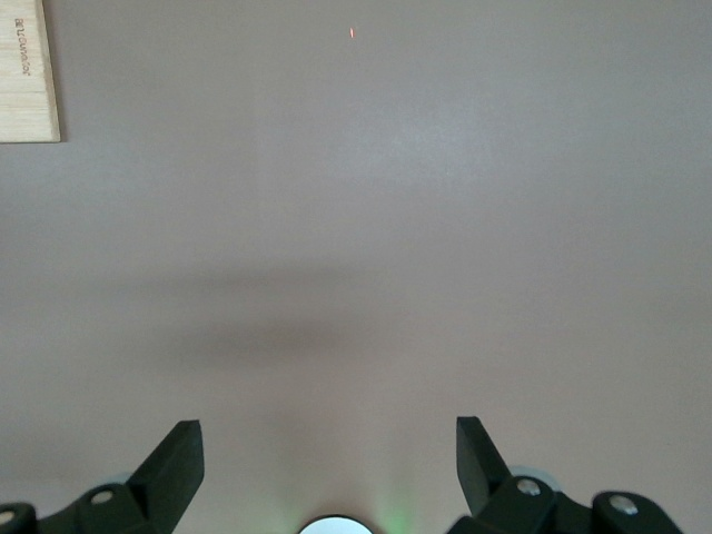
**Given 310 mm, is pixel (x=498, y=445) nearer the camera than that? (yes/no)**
no

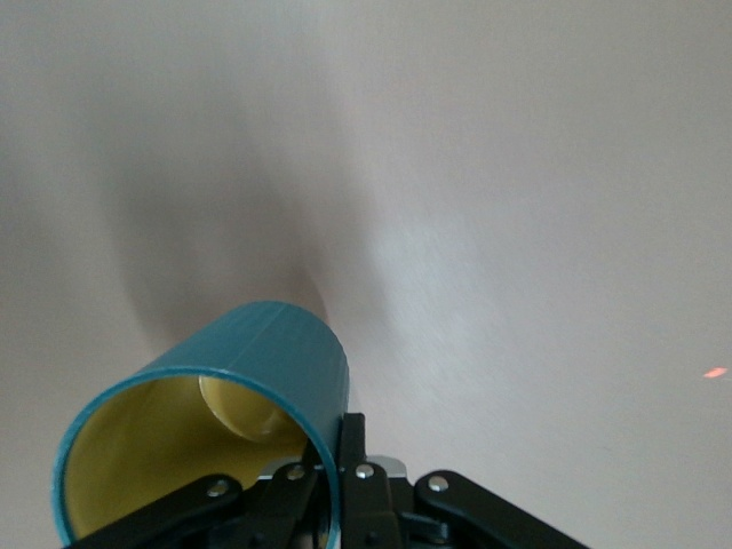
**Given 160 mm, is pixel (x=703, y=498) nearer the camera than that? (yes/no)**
no

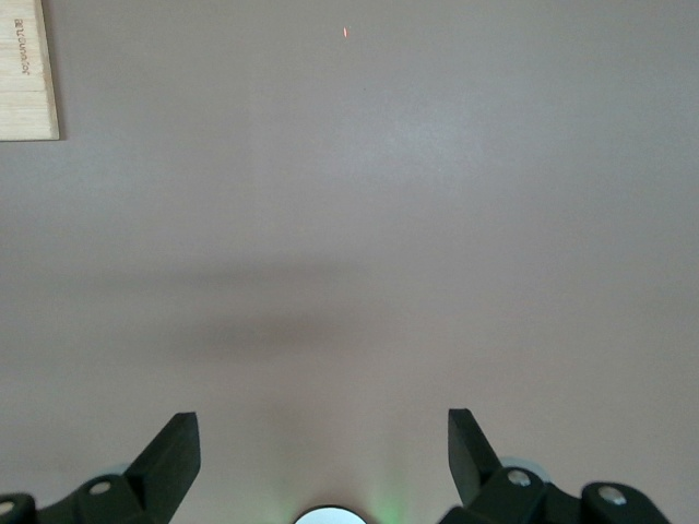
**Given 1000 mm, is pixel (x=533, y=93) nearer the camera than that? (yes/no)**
yes

